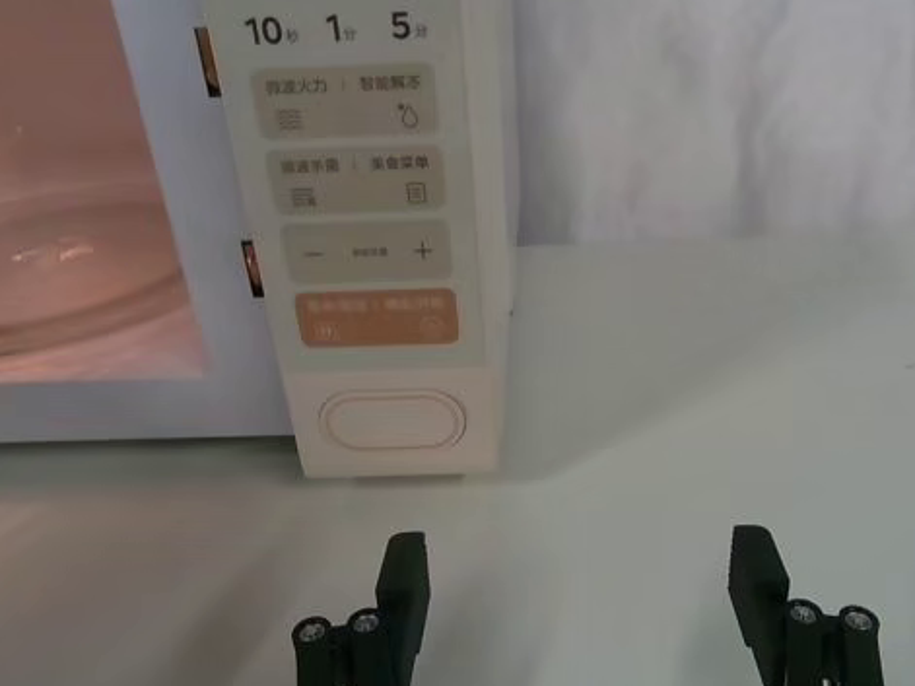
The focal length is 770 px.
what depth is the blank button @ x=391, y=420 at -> 11.8 inches
